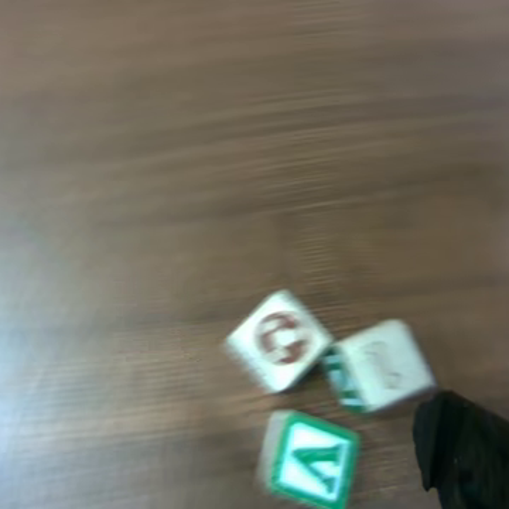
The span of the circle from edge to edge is 21 mm.
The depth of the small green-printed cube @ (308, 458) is 176 mm.
